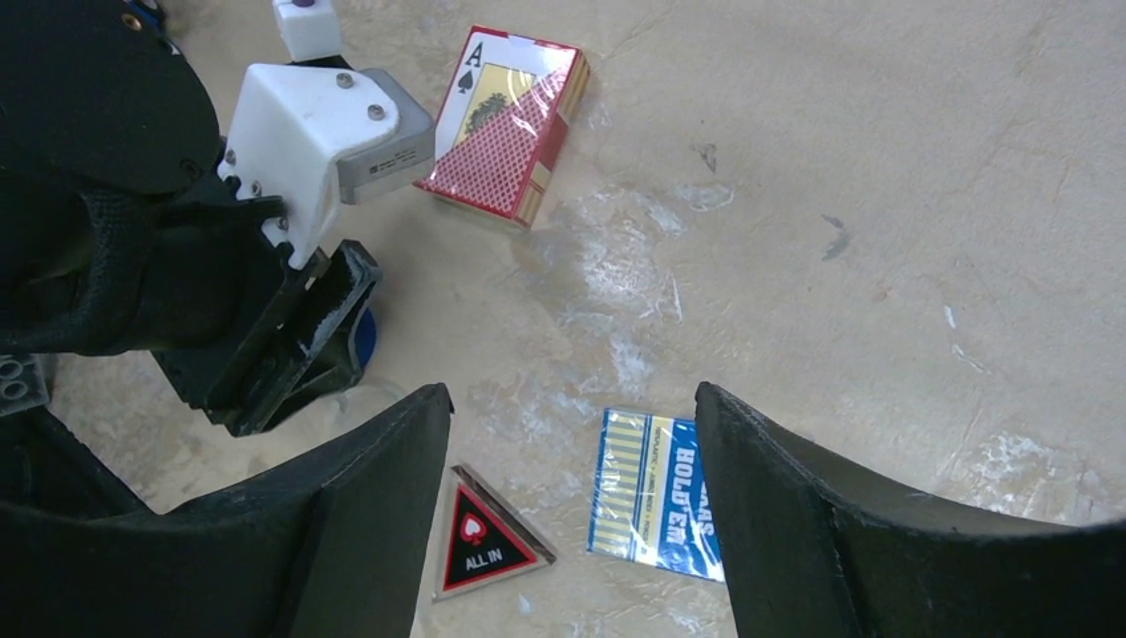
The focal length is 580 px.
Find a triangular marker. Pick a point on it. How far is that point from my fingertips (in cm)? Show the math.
Where the fingertips would meet: pixel (566, 429), depth ≈ 14.8 cm
Triangular marker: pixel (494, 548), depth ≈ 28.7 cm
Ahead = object depth − fingertip depth = 28.7 − 14.8 = 13.9 cm
Right of the fingertips ≈ -3.8 cm
Down from the fingertips ≈ 8.4 cm
Distance = √(ahead² + right² + down²) = √(13.9² + (-3.8)² + 8.4²) = 16.7 cm
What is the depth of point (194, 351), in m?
0.230
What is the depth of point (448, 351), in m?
0.313
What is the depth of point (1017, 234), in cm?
23.3
